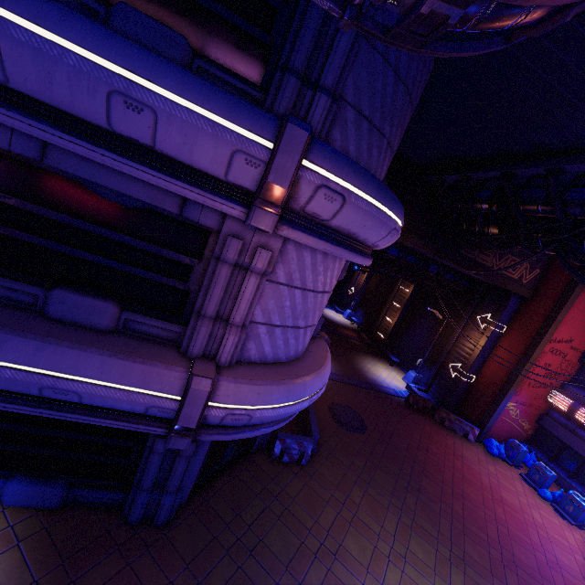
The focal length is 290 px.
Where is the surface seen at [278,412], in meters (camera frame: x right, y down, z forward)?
(-0.32, 2.68, 6.51)

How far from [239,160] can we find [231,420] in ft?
16.0

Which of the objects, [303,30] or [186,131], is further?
[303,30]

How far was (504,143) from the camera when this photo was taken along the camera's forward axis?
9.12 metres

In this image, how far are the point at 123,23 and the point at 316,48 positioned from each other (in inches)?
118

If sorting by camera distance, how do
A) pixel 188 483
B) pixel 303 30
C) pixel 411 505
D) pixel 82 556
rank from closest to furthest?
pixel 303 30
pixel 82 556
pixel 188 483
pixel 411 505

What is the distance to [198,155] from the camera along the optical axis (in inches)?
174

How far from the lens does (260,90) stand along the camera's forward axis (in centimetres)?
519

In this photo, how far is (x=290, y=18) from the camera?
4957 millimetres

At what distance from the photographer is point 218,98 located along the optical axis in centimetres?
418

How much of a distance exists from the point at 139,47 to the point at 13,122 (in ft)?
6.61

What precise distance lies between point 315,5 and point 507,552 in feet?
56.7

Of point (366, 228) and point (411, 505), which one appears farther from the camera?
point (411, 505)

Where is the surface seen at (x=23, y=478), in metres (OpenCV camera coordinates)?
(-6.01, 4.15, 6.53)

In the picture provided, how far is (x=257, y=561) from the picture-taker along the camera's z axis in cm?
734

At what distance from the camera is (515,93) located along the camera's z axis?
270 inches

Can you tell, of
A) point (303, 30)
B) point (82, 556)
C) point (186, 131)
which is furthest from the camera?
point (82, 556)

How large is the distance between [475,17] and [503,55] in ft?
15.7

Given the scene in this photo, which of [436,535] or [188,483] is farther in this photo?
[436,535]

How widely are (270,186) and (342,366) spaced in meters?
18.2

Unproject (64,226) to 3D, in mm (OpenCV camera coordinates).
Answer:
(-4157, -1208, 5332)

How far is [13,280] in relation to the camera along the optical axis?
17.3ft

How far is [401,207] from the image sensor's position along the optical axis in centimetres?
659
